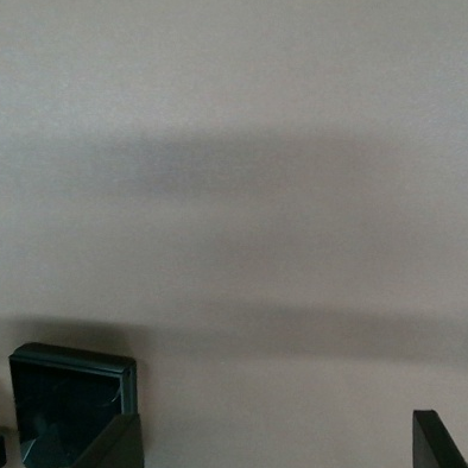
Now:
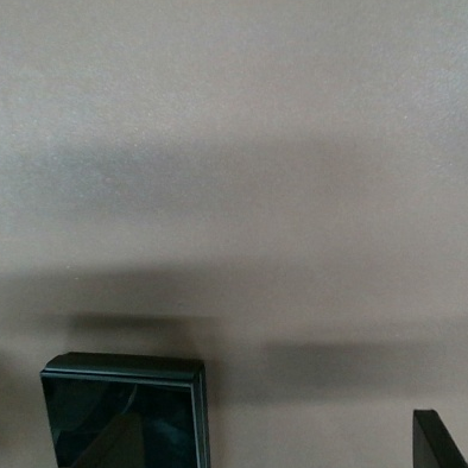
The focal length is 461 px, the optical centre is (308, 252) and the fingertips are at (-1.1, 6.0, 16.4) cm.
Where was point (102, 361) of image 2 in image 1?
[57, 352]
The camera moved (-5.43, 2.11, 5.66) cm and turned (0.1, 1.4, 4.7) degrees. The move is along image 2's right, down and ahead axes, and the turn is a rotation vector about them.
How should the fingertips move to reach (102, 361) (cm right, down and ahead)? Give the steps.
In image 1: (57, 352)
Lens distortion: small
Without the rotation = (57, 352) rotated by (-0.1, -1.4, -4.7) degrees = (51, 375)
Shift in x = 51 - 102 = -51 px
Pixels from centre = 51 - 308 = -257 px
Depth = (focal length · move right - pixels from centre · move ahead) / shift = (461 · (-5.43) - (-257) · 5.66) / (-51) = (-2503.23 - (-1454.62)) / (-51) = -1048.61 / (-51) = 20.6 cm
Right of the camera = (x - centre x) · depth / focal length = (102 - 308) · 20.6 / 461 = -9.2 cm
Down from the camera = (y - centre y) · depth / focal length = (361 - 252) · 20.6 / 461 = 4.9 cm
From the fingertips = (right, down, depth) - fingertips = (-9.2, 4.9, 20.6) - (-1.1, 6.0, 16.4) = (-8.1, -1.1, 4.2) cm
Is that point where the fingertips would close? no
